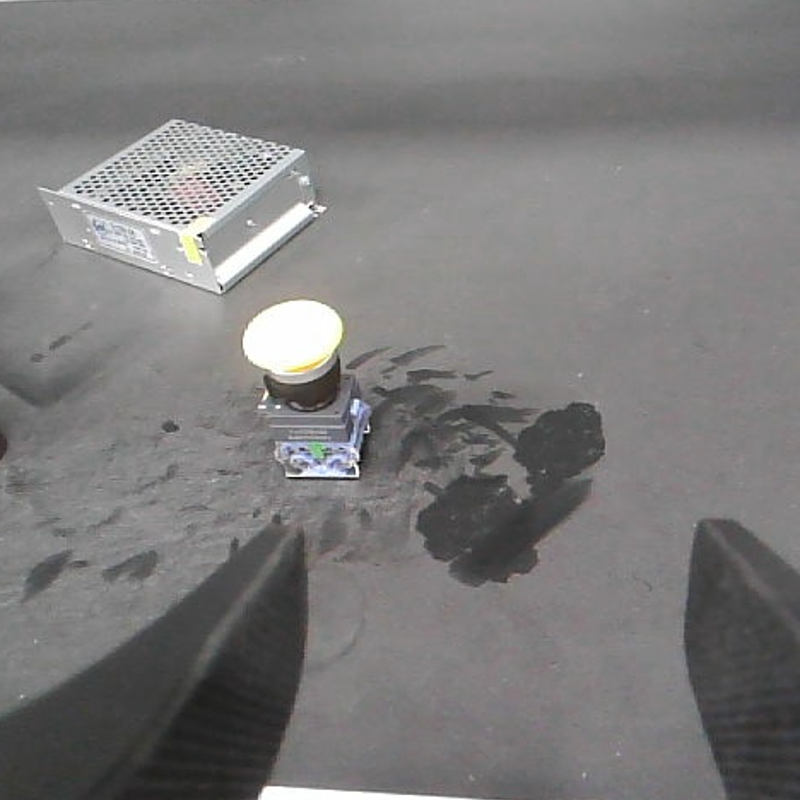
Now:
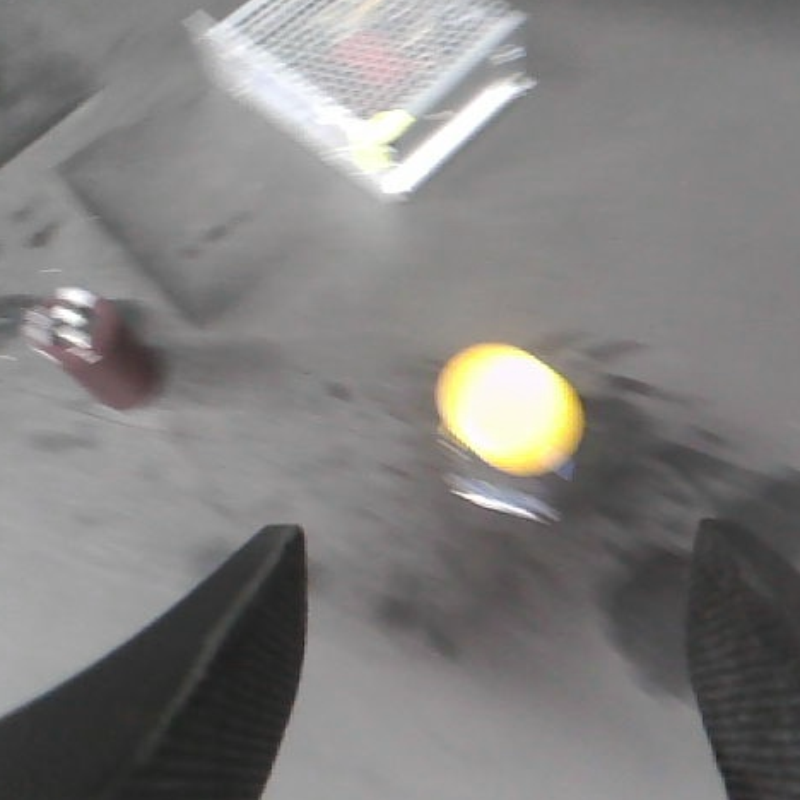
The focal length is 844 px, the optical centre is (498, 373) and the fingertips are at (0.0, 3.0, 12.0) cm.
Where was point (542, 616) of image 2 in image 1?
[366, 547]
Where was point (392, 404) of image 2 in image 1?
[218, 426]
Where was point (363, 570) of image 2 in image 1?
[197, 550]
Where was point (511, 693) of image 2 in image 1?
[343, 611]
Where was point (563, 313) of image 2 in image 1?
[368, 338]
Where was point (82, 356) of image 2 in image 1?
out of view
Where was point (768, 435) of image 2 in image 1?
[549, 385]
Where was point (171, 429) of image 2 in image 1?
[11, 483]
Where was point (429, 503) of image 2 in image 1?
[254, 488]
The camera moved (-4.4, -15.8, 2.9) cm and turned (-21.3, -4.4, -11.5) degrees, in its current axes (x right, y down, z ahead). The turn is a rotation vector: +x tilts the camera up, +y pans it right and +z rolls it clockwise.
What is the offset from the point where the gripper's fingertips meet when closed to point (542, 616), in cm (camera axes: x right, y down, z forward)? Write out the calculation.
In image 1: (366, 547)
Lens distortion: small
Without the rotation = (366, 547) rotated by (21.3, 4.4, 11.5) degrees = (432, 208)
Disparity in y = 208 − 616 = -408 px
Pixels from centre = 208 − 373 = -165 px
Depth = (focal length × move down − pixels from centre × move ahead) / disparity = (844 × (-15.8) − (-165) × 2.9) / (-408) = (-13335.2 − (-478.5)) / (-408) = -12856.7 / (-408) = 31.5 cm
Right of the camera = (x − centre x) × depth / focal length = (542 − 498) × 31.5 / 844 = 1.6 cm
Down from the camera = (y − centre y) × depth / focal length = (616 − 373) × 31.5 / 844 = 9.1 cm
From the fingertips = (right, down, depth) − fingertips = (1.6, 9.1, 31.5) − (0.0, 3.0, 12.0) = (1.6, 6.1, 19.5) cm
Would closing now pinch that exact spot? no
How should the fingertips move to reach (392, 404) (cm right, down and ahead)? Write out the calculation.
In image 1: (218, 426)
Lens distortion: small
Without the rotation = (218, 426) rotated by (21.3, 4.4, 11.5) degrees = (302, 54)
Disparity in y = 54 − 404 = -350 px
Pixels from centre = 54 − 373 = -319 px
Depth = (focal length × move down − pixels from centre × move ahead) / disparity = (844 × (-15.8) − (-319) × 2.9) / (-350) = (-13335.2 − (-925.1)) / (-350) = -12410.1 / (-350) = 35.5 cm
Right of the camera = (x − centre x) × depth / focal length = (392 − 498) × 35.5 / 844 = -4.5 cm
Down from the camera = (y − centre y) × depth / focal length = (404 − 373) × 35.5 / 844 = 1.3 cm
From the fingertips = (right, down, depth) − fingertips = (-4.5, 1.3, 35.5) − (0.0, 3.0, 12.0) = (-4.5, -1.7, 23.5) cm
Would closing now pinch that exact spot? no
